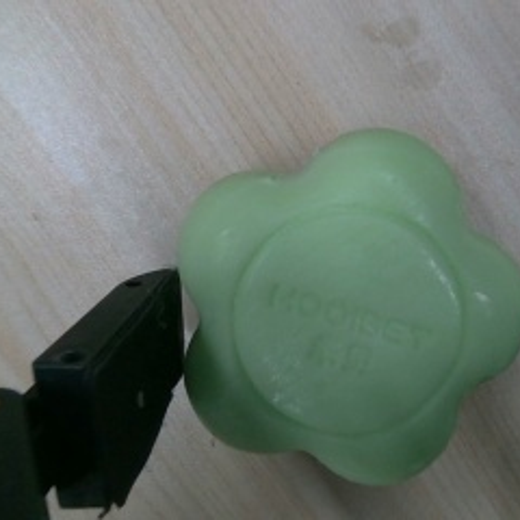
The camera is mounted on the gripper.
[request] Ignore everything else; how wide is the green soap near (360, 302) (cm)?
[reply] roughly 5.7cm
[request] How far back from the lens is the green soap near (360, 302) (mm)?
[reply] Close to 77mm.
